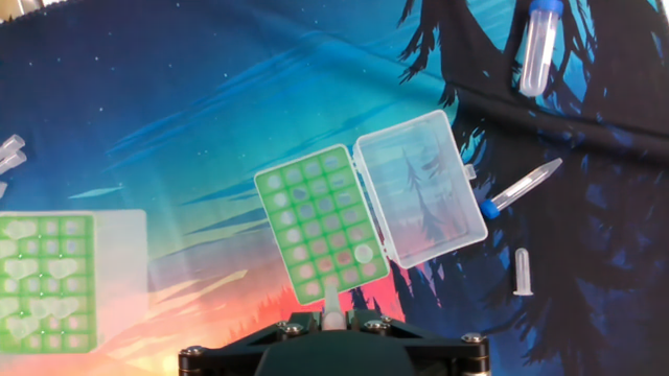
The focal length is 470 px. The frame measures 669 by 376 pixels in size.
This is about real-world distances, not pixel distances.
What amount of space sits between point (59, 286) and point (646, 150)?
0.622 meters

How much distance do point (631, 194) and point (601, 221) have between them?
47mm

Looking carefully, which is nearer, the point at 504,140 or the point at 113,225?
the point at 113,225

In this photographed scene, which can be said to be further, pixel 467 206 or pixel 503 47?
pixel 503 47

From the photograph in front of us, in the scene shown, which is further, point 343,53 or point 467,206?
point 343,53

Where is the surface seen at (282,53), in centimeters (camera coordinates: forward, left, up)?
(54.2, 6.4, 16.2)

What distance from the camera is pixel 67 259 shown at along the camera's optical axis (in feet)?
1.355

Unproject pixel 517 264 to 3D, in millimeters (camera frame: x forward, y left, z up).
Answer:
(548, -207, -81)

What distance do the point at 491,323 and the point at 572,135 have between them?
0.232 meters

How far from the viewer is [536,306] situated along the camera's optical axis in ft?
1.809

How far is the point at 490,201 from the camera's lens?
0.536 meters

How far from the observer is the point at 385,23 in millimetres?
543

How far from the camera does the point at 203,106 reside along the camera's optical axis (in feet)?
1.783

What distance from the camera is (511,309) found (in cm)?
55.2

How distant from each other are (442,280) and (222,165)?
0.289 metres

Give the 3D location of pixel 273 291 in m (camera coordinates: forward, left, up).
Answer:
(0.549, 0.076, -0.113)

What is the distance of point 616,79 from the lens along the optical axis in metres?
0.545

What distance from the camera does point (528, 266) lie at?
1.799ft

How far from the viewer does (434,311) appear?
0.552m

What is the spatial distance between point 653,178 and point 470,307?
259mm

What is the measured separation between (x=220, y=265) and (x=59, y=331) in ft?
0.578
